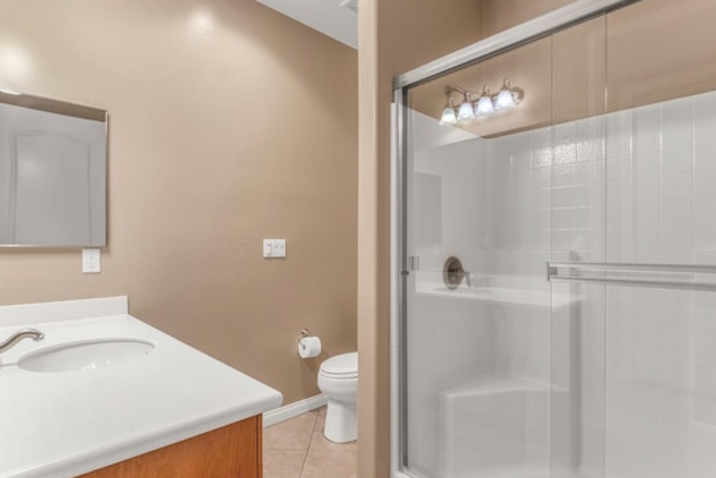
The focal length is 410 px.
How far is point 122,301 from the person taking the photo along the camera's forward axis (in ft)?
6.17

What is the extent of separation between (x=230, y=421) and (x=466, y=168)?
137 centimetres

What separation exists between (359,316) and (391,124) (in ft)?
2.72

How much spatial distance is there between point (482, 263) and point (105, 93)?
183 cm

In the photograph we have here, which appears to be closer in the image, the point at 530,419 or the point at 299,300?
the point at 530,419

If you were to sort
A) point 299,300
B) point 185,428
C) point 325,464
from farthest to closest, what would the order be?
point 299,300, point 325,464, point 185,428

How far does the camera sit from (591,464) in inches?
58.6

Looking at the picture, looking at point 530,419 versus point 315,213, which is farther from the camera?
point 315,213

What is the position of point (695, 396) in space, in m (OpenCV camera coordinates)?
(1.25, 0.58, 1.54)

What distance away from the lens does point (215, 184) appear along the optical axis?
223 centimetres

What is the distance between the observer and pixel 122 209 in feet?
6.19

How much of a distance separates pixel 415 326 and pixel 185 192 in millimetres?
1330

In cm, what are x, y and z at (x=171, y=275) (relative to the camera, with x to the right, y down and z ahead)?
(-93, 18, 206)

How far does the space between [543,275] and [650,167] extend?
0.56 meters

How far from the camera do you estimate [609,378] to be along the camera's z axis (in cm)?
165

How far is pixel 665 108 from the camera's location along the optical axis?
150cm

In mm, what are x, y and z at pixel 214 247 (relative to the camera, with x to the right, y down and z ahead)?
(-773, 44, 2228)

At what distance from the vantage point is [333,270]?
2813 mm

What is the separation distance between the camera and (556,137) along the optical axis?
1537 millimetres

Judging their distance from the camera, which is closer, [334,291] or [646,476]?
[646,476]

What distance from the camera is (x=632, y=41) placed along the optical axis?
1368 millimetres

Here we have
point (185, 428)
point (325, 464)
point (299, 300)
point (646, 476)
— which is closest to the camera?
point (185, 428)

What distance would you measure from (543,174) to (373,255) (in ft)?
2.41
